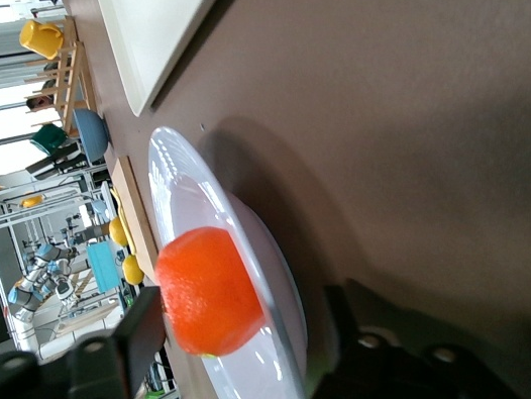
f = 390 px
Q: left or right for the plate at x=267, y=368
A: Right.
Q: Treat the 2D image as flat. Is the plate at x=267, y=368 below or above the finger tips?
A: Below.
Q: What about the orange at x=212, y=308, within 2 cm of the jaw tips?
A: No.
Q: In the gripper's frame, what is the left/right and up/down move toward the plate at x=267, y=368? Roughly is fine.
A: 1 cm to the right and 8 cm down.
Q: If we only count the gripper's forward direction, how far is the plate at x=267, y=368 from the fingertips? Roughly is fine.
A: About 6 cm.
